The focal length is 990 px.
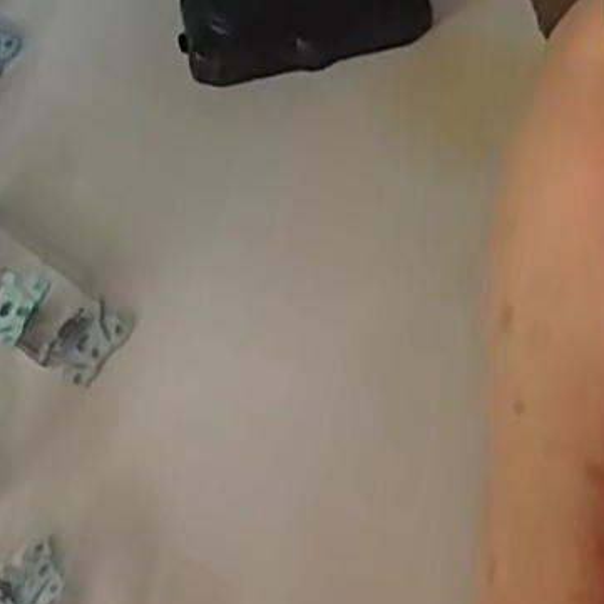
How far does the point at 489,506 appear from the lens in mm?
354

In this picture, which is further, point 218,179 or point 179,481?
point 218,179

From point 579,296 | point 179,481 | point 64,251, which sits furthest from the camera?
point 64,251

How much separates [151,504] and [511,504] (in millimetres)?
137

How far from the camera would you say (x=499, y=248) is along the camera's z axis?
1.208ft

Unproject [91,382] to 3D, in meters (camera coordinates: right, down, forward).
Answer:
(-0.085, 0.032, 0.406)

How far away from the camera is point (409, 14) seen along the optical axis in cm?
43.8

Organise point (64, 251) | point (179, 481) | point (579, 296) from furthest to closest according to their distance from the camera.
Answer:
point (64, 251) > point (179, 481) > point (579, 296)

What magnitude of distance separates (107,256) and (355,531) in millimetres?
155

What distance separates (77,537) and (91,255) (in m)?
0.117

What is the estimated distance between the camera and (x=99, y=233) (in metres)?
0.426

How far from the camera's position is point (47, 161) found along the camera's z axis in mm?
436

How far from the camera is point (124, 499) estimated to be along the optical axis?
386 mm

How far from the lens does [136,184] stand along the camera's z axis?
428 millimetres

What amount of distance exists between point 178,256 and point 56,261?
5.3 centimetres

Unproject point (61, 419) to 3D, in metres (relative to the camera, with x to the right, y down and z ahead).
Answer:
(-0.096, 0.047, 0.401)

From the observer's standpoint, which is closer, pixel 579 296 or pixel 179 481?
pixel 579 296

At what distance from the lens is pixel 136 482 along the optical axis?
1.273 ft

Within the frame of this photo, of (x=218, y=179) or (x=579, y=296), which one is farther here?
(x=218, y=179)

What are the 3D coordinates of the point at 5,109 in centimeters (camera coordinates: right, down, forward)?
(-13.1, -8.6, 44.7)

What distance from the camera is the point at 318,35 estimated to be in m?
0.432

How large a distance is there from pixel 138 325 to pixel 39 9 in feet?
0.529
